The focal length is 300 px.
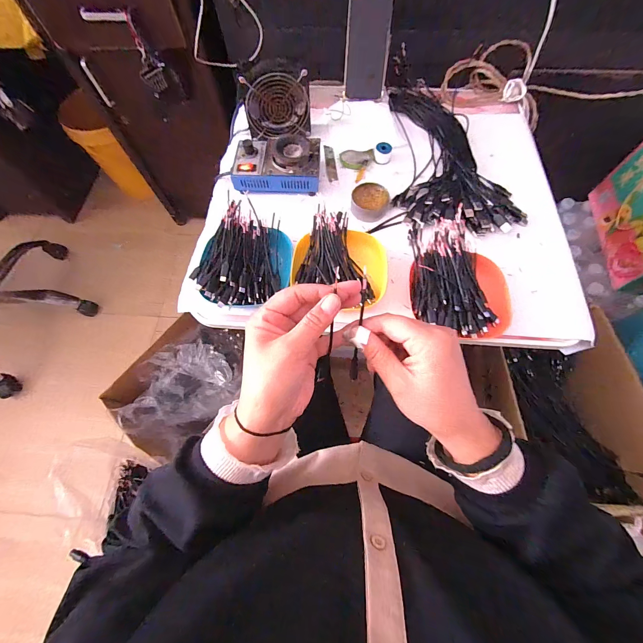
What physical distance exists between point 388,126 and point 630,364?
2.233 ft

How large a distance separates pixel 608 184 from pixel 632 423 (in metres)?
0.62

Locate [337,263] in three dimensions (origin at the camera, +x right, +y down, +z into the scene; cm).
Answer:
(2.4, -8.6, 44.0)

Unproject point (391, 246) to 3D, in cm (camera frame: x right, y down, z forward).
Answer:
(11.4, -12.2, 48.6)

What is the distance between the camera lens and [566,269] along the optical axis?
0.46m

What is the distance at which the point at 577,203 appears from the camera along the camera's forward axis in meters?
0.87

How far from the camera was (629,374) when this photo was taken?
1.975 ft

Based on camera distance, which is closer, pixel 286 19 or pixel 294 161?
pixel 294 161

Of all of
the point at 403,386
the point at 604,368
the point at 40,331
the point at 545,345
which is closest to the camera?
the point at 403,386

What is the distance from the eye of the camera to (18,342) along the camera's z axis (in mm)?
906

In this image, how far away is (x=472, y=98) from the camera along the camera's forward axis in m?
0.63

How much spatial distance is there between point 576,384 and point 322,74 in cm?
89.7

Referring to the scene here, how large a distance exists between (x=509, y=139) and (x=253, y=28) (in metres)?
0.54

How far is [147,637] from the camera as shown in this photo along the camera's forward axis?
17.6 centimetres

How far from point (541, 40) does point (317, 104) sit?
424 mm

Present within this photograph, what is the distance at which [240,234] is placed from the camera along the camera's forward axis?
45.6 cm

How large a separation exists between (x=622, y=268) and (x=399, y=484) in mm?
824

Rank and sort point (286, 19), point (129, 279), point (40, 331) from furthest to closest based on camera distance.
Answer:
point (129, 279), point (40, 331), point (286, 19)

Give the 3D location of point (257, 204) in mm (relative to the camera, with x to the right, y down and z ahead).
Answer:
(-102, -186, 475)

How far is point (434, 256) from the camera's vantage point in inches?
16.91

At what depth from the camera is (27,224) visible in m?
1.13

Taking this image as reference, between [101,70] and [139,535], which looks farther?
[101,70]

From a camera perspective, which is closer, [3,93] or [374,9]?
[374,9]
